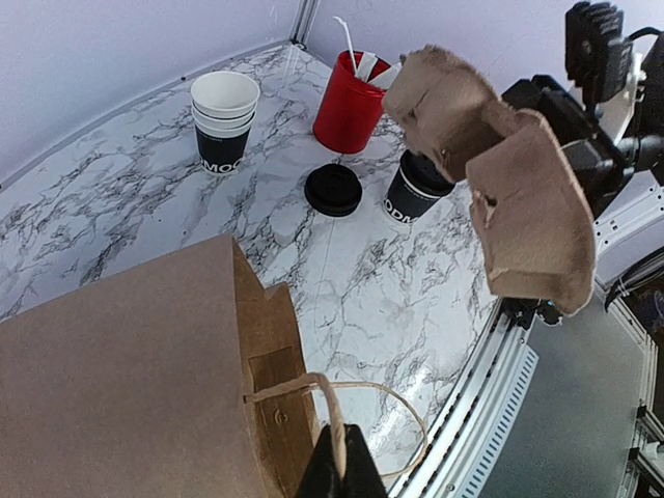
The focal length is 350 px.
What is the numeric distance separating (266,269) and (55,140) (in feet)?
1.460

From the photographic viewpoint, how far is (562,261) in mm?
129

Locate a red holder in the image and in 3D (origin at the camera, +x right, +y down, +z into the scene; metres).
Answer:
[351, 104], at (0.020, -0.236, 0.512)

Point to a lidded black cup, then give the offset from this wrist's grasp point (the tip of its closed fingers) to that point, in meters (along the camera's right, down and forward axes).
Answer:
(415, 193), offset (0.107, -0.141, 0.388)

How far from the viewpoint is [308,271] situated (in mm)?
474

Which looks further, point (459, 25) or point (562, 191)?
point (459, 25)

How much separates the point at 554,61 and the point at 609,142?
0.493 metres

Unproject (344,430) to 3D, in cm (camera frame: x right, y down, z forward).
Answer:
(0.2, 4.6, 8.6)

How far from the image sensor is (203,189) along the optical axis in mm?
485

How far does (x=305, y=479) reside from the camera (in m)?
0.065

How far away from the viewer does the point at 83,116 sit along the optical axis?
467 mm

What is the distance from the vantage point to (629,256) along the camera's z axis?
61.5 centimetres

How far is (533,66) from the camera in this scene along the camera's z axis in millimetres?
528

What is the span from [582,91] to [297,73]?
65.7cm

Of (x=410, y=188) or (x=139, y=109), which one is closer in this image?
(x=410, y=188)

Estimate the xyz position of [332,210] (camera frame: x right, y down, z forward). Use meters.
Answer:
(-0.009, -0.068, 0.518)

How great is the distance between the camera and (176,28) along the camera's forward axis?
500 mm

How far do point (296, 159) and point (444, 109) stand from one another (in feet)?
1.340

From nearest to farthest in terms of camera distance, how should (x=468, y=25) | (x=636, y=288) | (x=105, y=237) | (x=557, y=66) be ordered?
(x=105, y=237) → (x=557, y=66) → (x=468, y=25) → (x=636, y=288)
